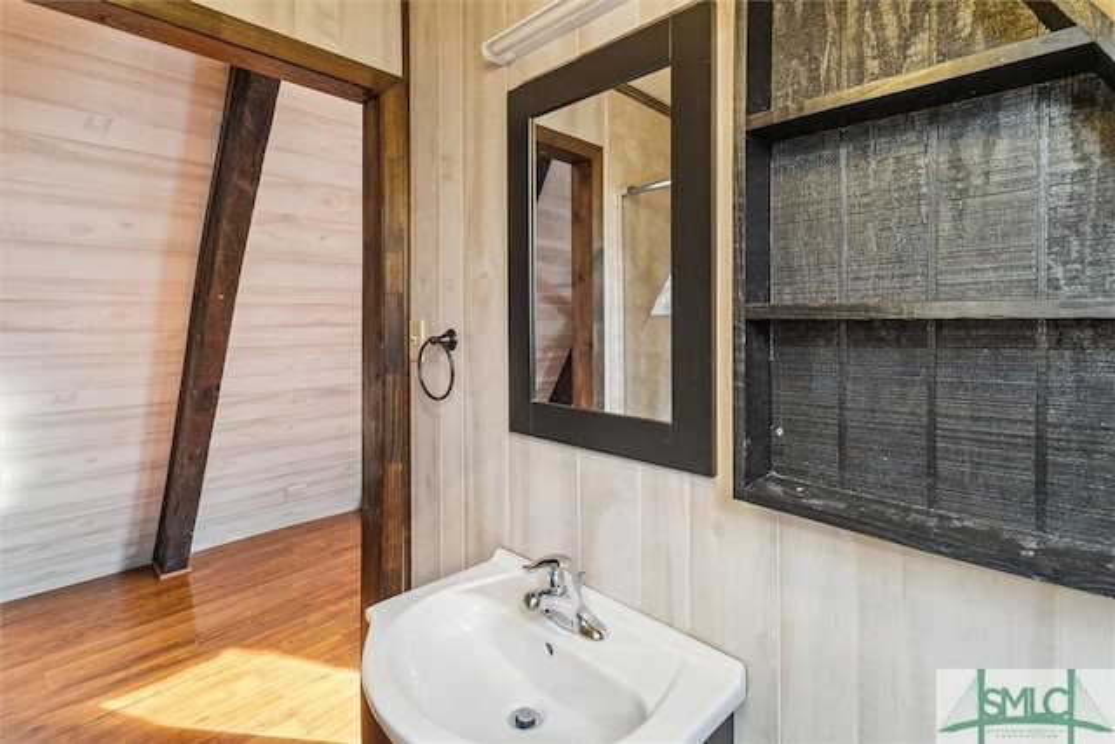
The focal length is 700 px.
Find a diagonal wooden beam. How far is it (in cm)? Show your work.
Pixel: (213, 305)
Edges: (168, 574), (255, 75)
Apparent span = sqrt((255 - 168)**2 + (574 - 75)**2) = 507 px
Physical span ~ 178.2 cm
Depth = focal length * physical span / apparent span = 700 * 178.2 / 507 = 246.0 cm
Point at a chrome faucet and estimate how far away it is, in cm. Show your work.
Pixel: (563, 598)
Edges: (537, 560), (594, 640)
Apparent span = sqrt((594 - 537)**2 + (640 - 560)**2) = 98 px
Physical span ~ 16.7 cm
Depth = focal length * physical span / apparent span = 700 * 16.7 / 98 = 119.3 cm
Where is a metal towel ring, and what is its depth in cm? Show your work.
Pixel: (445, 347)
Edges: (434, 399), (450, 328)
Apparent span = sqrt((450 - 434)**2 + (399 - 328)**2) = 73 px
Physical span ~ 16.2 cm
Depth = focal length * physical span / apparent span = 700 * 16.2 / 73 = 155.3 cm
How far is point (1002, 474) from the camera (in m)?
0.841
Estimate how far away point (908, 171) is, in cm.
88.9
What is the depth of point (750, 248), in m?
0.976
